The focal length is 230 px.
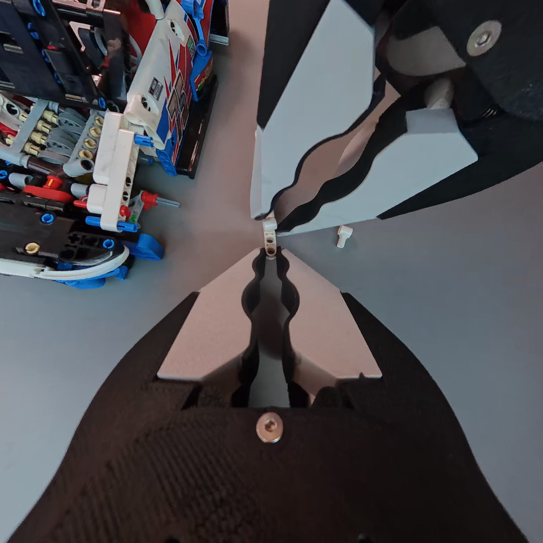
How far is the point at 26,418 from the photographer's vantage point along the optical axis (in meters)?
0.12

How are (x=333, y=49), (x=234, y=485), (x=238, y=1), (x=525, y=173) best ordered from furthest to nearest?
(x=238, y=1), (x=525, y=173), (x=333, y=49), (x=234, y=485)

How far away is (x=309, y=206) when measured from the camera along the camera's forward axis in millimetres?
127

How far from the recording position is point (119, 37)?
113mm

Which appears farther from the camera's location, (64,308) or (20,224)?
(64,308)

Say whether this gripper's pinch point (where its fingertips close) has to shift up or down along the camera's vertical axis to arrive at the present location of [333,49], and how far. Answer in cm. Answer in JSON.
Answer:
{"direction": "up", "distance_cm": 4.7}

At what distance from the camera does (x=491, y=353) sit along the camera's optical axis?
15.2 centimetres

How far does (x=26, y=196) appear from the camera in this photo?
0.11 metres

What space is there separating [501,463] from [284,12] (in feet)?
0.77

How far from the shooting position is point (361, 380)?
2.52 inches

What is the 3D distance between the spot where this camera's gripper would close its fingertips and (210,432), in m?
0.12

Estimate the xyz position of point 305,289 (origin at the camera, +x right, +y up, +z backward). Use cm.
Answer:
(1.4, -0.8, -9.8)

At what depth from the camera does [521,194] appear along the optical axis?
0.19 meters

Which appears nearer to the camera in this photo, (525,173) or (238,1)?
(525,173)

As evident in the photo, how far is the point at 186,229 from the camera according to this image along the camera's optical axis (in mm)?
155

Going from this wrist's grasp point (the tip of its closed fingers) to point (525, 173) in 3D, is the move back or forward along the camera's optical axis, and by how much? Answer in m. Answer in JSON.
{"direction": "forward", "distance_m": 0.048}

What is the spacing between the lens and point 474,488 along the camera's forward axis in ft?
0.15

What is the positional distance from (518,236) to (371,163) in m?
0.18

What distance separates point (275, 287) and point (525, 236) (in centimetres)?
20.5

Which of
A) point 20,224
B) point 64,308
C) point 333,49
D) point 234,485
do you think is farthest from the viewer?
point 64,308

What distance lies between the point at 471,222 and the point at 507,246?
0.03 m

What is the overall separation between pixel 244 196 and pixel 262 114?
8.5cm

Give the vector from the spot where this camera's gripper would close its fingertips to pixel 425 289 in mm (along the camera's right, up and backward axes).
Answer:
(108, -27, -8)

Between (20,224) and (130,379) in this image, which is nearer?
(130,379)

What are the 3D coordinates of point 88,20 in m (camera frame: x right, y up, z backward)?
(-0.089, 0.123, -0.111)

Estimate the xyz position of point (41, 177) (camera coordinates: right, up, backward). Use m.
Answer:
(-0.128, 0.052, -0.127)

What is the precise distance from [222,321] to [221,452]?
0.04 metres
